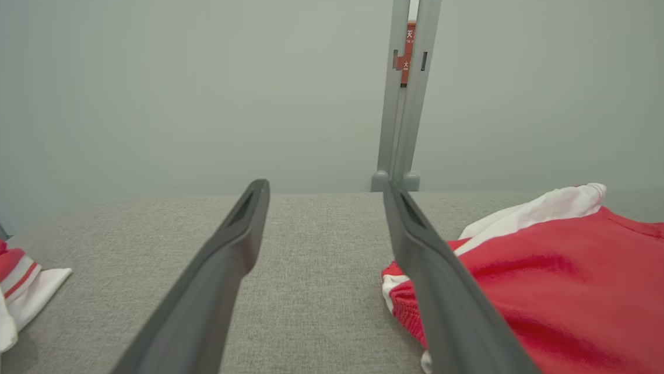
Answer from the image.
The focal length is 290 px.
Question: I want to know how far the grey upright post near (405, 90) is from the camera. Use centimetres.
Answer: 57.3 centimetres.

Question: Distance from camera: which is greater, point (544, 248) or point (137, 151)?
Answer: Point (137, 151).

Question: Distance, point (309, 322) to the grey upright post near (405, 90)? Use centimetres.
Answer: 50.2 centimetres.

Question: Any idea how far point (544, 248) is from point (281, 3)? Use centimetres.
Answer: 51.4 centimetres.

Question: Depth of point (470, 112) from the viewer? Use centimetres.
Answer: 59.3 centimetres.

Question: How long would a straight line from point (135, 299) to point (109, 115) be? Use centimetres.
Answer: 51.5 centimetres.

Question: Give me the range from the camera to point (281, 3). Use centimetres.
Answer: 47.7 centimetres.

